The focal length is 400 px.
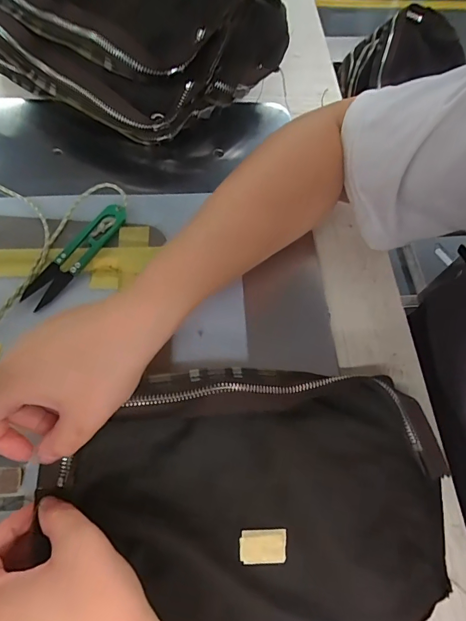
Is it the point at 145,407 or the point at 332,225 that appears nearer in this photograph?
the point at 145,407

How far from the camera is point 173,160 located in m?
0.396

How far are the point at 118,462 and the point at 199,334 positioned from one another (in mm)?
106

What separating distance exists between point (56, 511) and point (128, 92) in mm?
314

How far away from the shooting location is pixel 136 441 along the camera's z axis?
25.8 cm

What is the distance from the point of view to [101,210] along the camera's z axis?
346mm

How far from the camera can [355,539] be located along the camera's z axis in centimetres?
23.8

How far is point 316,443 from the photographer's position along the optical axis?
0.260 metres

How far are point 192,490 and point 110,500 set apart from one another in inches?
2.01

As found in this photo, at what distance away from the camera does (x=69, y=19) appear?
339 mm

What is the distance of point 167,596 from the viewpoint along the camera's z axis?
22.2 cm

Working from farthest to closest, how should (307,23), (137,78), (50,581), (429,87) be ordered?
(307,23)
(137,78)
(429,87)
(50,581)

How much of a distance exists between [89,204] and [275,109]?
9.01 inches

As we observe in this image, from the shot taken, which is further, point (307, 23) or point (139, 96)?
point (307, 23)

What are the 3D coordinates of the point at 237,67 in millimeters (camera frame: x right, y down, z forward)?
(4, -208, 350)

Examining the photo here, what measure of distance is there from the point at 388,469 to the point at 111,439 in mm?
186

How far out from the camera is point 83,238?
1.074ft

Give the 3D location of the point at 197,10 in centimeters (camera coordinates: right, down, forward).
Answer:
(-2.7, -22.6, 31.1)

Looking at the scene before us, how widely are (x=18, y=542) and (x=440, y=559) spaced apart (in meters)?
0.256

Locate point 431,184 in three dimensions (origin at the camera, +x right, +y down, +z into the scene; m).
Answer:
(0.132, -0.083, 0.272)

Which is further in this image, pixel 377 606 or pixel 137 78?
pixel 137 78

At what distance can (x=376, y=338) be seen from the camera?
1.060 ft

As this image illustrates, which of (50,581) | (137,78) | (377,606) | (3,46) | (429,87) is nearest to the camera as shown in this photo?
(50,581)
